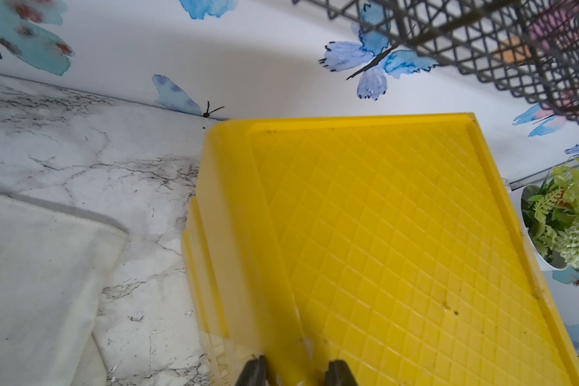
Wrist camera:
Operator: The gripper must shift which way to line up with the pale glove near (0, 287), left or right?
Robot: left
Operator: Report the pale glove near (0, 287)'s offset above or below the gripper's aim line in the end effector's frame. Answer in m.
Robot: down by 0.058
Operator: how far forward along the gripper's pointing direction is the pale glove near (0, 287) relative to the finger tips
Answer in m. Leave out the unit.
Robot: 0.112
